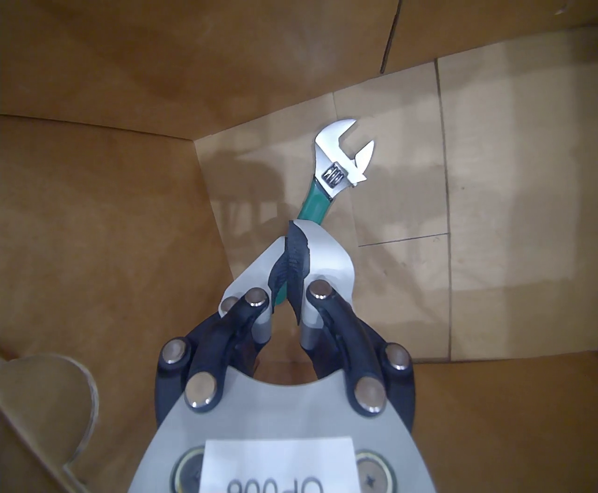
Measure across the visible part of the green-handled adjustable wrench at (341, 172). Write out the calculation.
Actual size ≈ 3.5 cm
Edges: (315, 166), (366, 178)
Size in the image = sqrt((366 - 315)^2 + (178 - 166)^2) = 52 px
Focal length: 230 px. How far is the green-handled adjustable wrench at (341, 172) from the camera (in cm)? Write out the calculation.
Depth = focal length * actual size / size in the image = 230 * 3.5 / 52 = 15.5 cm
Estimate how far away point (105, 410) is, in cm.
9.5
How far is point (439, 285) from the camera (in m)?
0.164
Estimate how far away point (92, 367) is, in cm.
9.4
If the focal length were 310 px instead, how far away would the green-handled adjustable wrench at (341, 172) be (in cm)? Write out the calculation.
Depth = focal length * actual size / size in the image = 310 * 3.5 / 52 = 20.9 cm
